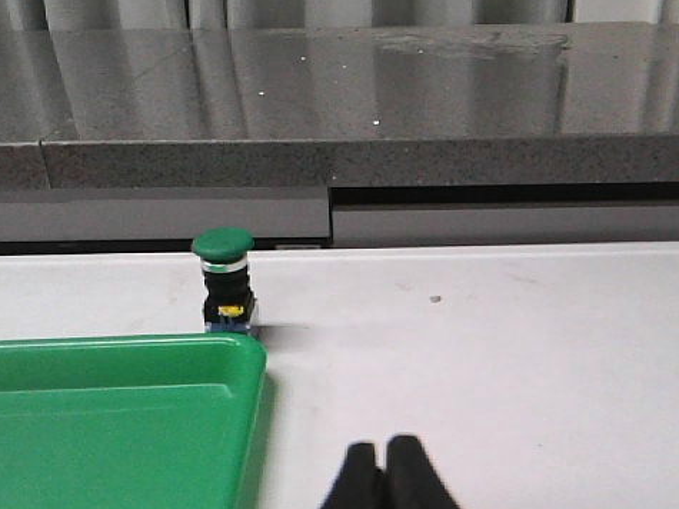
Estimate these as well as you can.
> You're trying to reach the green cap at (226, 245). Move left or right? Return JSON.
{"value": "left"}
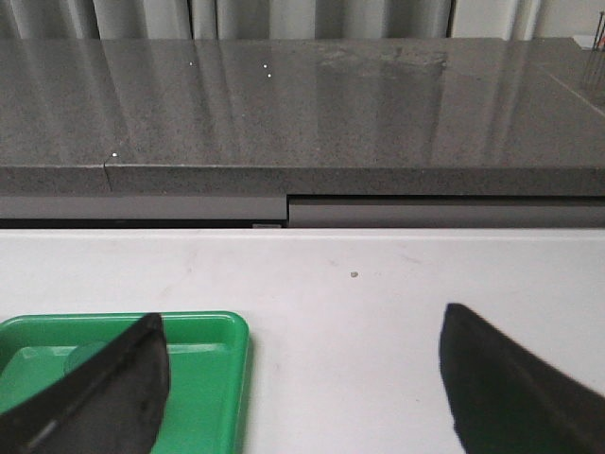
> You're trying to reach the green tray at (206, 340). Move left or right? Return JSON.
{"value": "left"}
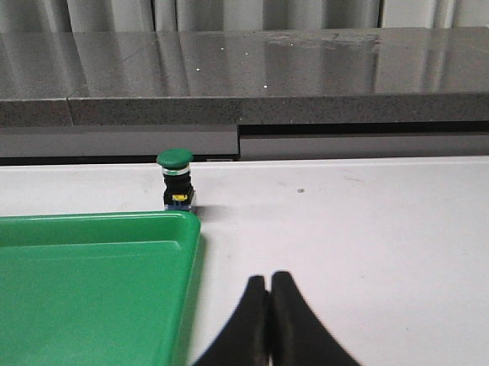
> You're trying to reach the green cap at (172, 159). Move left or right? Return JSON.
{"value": "left"}
